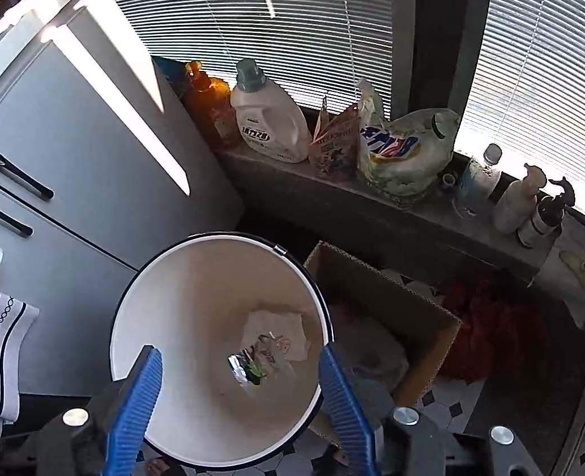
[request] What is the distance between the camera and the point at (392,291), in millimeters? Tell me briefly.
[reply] Looks like 591 millimetres.
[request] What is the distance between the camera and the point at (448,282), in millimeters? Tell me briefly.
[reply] Looks like 834 millimetres.
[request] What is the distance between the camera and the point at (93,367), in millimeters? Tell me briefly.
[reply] Looks like 612 millimetres.
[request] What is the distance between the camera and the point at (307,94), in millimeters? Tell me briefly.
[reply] Looks like 647 millimetres.
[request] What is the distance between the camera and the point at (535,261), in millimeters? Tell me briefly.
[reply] Looks like 578 millimetres.
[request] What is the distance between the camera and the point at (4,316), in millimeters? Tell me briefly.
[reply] Looks like 367 millimetres.
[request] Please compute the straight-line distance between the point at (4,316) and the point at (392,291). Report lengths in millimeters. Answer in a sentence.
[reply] I'd say 629 millimetres.
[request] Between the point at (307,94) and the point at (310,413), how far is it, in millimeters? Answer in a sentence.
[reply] I'd say 562 millimetres.
